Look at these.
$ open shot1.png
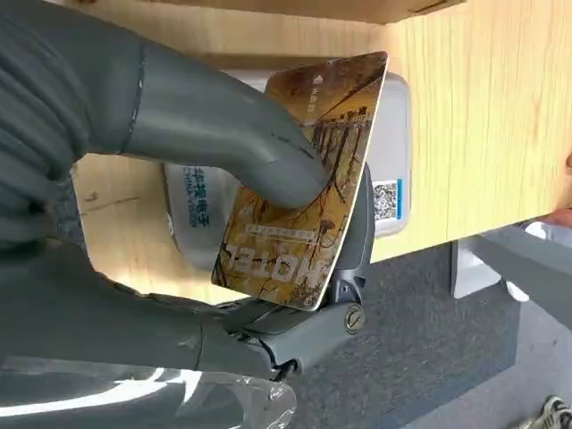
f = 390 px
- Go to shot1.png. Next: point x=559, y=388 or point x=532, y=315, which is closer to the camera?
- Point x=532, y=315 is closer.
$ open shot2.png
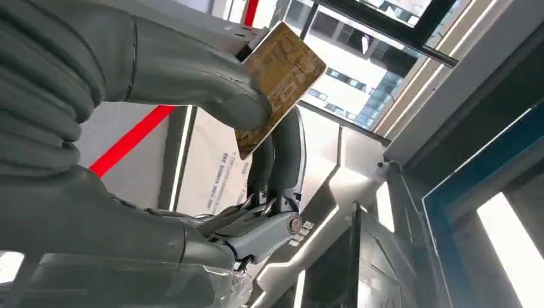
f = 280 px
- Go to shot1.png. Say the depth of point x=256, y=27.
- 19 centimeters.
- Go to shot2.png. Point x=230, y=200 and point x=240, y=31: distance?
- Close to 285 centimeters.
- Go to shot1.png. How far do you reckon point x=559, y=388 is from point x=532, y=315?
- They're about 65 centimeters apart.
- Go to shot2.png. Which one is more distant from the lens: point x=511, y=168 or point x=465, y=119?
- Point x=465, y=119 is the more distant one.
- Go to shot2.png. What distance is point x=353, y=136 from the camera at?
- Approximately 340 centimeters.
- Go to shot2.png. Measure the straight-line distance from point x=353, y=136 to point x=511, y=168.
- It comes to 183 centimeters.
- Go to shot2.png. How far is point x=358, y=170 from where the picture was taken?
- Around 291 centimeters.
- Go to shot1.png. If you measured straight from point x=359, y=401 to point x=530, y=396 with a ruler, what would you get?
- My estimate is 113 centimeters.
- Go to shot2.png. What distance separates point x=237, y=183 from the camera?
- 370 centimeters.
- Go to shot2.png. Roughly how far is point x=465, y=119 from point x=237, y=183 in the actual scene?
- Somewhere around 262 centimeters.
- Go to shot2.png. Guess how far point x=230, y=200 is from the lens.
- 381 centimeters from the camera.
